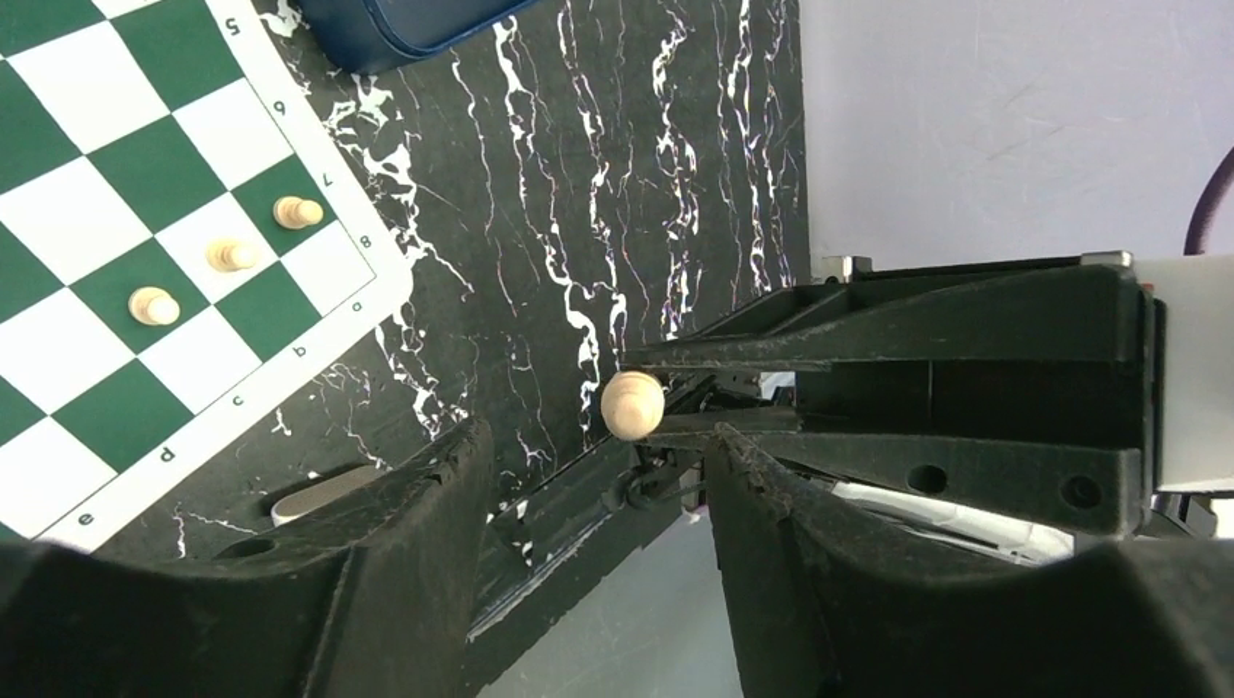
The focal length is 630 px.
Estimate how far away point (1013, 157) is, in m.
0.597
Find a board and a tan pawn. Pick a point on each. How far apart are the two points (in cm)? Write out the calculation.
Board: pixel (165, 134), depth: about 26.3 cm
Tan pawn: pixel (632, 400), depth: about 16.1 cm
Offset in the image plane: about 22.0 cm
Depth offset = 26.3 - 16.1 = 10.2 cm
Distance = sqrt(offset in the image plane^2 + depth offset^2) = sqrt(22.0^2 + 10.2^2) = 24.2 cm
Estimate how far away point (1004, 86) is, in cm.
57.8
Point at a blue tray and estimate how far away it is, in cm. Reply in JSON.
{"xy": [379, 35], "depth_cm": 27.5}
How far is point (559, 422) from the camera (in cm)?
47.1
